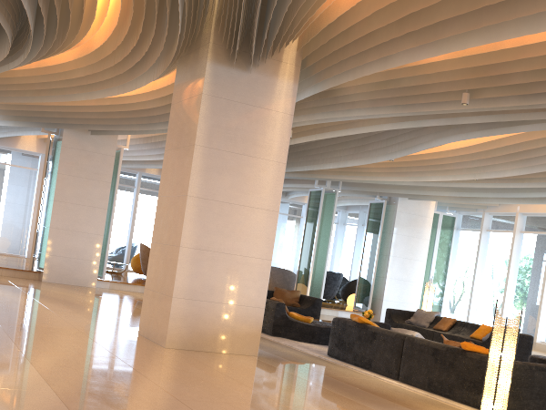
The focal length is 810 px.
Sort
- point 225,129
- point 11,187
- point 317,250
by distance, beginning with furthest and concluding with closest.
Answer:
point 11,187
point 317,250
point 225,129

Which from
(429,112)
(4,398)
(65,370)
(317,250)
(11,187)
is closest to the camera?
(4,398)

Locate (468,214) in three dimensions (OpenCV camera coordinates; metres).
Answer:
(5.75, 0.29, 23.73)

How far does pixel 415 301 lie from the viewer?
22732mm

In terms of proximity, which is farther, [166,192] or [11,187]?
[11,187]

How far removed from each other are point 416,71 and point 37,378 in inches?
244

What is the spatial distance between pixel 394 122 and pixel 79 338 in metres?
5.77

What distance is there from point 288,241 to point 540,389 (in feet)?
70.6

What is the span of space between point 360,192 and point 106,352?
49.9ft

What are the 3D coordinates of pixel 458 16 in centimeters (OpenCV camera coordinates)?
(173, -174, 769)

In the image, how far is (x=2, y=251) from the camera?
25470 millimetres

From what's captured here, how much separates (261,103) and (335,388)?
380cm

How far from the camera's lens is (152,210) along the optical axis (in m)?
27.5

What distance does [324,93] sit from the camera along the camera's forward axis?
40.1ft

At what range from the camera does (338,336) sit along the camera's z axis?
11.1 m

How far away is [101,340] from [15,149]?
1738 centimetres

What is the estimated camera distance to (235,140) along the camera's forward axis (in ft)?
33.3

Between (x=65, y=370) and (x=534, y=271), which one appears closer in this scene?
(x=65, y=370)

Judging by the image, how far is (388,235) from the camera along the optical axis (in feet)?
74.2

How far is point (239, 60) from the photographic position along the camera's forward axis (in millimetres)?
10175

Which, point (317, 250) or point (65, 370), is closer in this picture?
point (65, 370)

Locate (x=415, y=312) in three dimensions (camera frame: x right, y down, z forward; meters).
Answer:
(3.17, 2.39, 17.76)

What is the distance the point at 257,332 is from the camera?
10.3 meters
